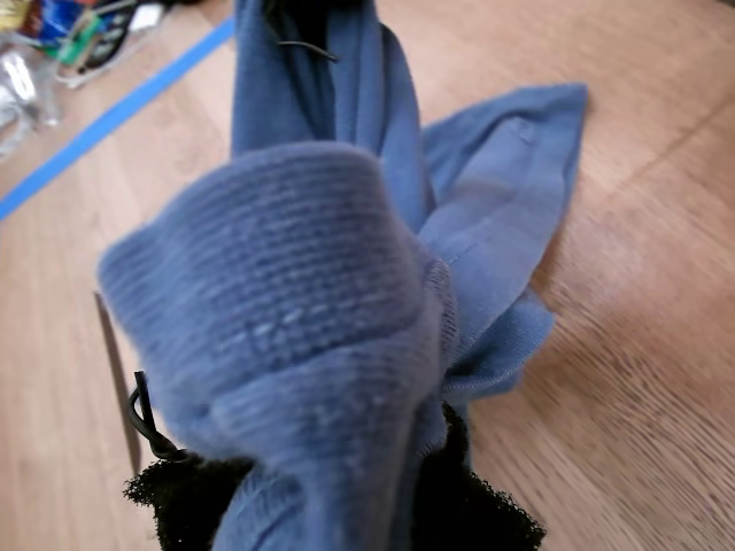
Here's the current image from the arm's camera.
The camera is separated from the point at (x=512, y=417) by 25.7 centimeters.
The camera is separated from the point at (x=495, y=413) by 25.8 centimeters.
